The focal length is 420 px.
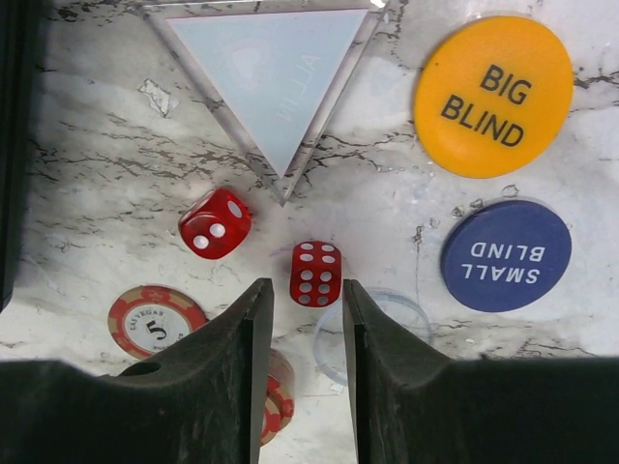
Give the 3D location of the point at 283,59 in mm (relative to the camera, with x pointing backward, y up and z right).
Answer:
(-120, 49, -7)

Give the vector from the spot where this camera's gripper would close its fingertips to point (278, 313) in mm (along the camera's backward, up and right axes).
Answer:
(-22, -14, -13)

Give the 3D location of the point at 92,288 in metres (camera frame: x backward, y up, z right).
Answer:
(-0.167, -0.022, -0.085)

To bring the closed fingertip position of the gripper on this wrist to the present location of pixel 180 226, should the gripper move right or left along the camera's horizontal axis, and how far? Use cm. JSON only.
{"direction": "left", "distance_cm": 4.1}

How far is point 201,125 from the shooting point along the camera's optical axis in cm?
13.6

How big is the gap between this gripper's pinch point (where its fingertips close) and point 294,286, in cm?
0.6

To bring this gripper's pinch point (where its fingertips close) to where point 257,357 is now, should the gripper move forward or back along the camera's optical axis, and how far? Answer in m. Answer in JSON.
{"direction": "back", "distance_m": 0.043}

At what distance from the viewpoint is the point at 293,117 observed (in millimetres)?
127

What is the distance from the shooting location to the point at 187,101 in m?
0.132

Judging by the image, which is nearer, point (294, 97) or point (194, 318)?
point (294, 97)

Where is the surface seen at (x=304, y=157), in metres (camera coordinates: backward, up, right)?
(-0.138, 0.024, -0.002)

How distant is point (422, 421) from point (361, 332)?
54mm

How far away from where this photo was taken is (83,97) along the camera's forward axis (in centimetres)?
13.2

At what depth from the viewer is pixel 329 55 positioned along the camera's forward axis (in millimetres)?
120

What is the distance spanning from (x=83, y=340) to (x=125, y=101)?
10.6 cm

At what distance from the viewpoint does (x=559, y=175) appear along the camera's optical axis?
0.141 m

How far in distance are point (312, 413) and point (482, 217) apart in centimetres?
12.2

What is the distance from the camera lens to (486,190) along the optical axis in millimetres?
145

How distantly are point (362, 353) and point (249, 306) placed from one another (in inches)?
1.53

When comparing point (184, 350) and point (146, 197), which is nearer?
point (184, 350)

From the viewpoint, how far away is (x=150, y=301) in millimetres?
166

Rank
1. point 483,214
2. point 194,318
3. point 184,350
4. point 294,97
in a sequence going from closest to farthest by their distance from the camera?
point 184,350 → point 294,97 → point 483,214 → point 194,318

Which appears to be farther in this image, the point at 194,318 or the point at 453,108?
the point at 194,318

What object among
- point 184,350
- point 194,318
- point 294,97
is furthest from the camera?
point 194,318

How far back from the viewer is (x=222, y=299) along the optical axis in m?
0.168

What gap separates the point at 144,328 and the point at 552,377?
0.168 metres
